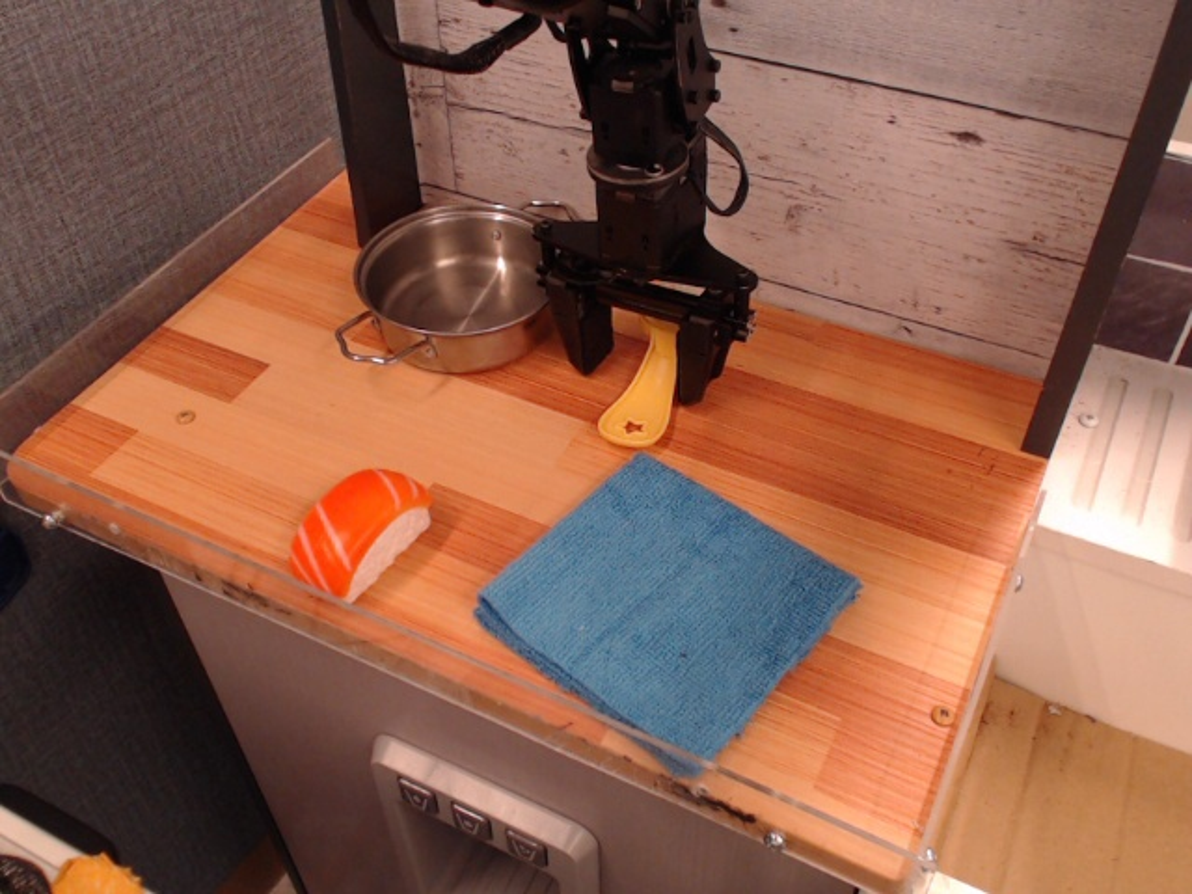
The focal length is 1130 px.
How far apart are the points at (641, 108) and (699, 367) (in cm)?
11.3
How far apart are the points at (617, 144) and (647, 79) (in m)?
0.027
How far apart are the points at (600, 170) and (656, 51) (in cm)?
4.9
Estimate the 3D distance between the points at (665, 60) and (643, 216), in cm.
5.9
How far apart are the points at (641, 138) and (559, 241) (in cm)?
7.3
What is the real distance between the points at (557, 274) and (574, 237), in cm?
1.8
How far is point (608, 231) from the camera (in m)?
0.458
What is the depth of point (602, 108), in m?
0.420
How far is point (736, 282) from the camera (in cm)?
45.2
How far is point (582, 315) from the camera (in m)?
0.498
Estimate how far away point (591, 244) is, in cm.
47.7
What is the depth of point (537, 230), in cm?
48.8
